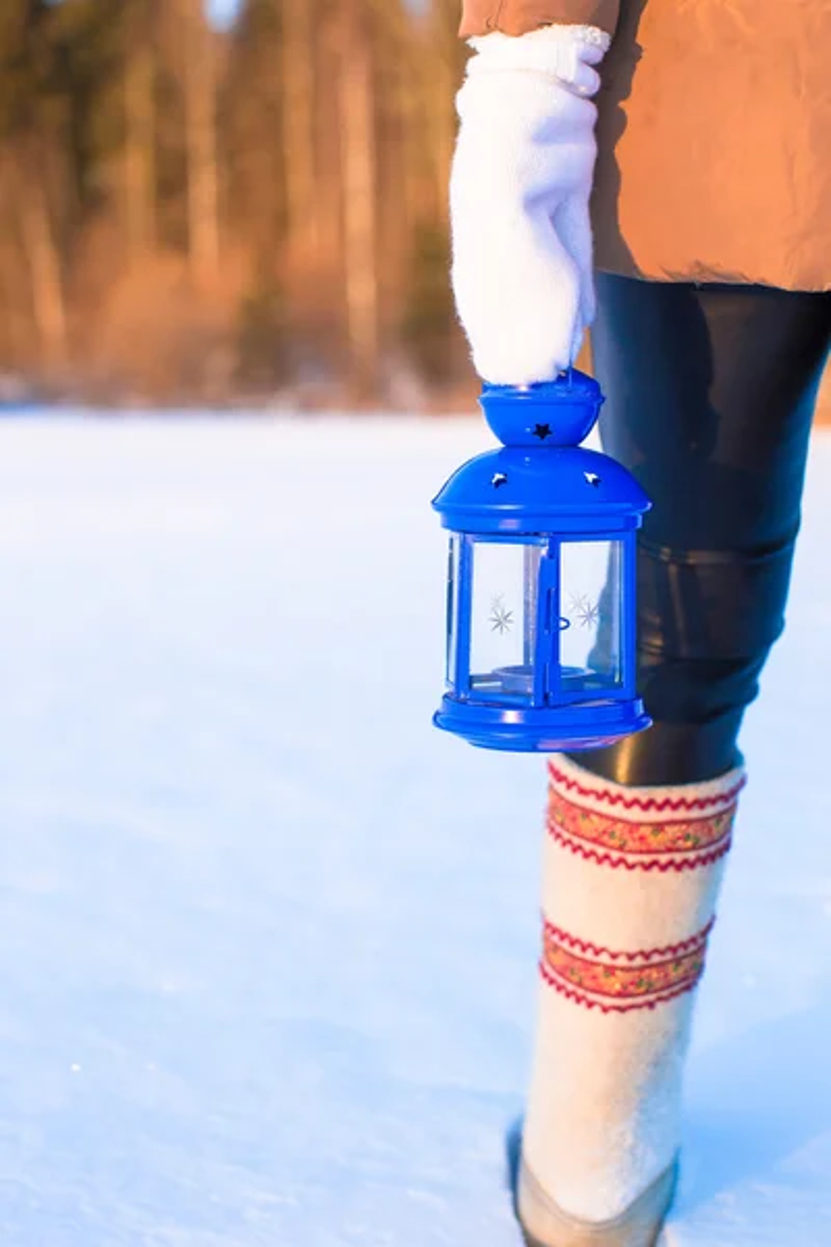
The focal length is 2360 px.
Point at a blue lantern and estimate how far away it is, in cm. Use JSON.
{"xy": [541, 578], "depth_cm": 139.8}
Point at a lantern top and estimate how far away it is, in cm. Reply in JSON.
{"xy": [541, 493], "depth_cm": 135.5}
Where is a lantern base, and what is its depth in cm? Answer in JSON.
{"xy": [543, 724], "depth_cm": 136.5}
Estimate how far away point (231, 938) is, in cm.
194.3
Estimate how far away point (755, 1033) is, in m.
1.77
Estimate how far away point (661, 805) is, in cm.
149.8
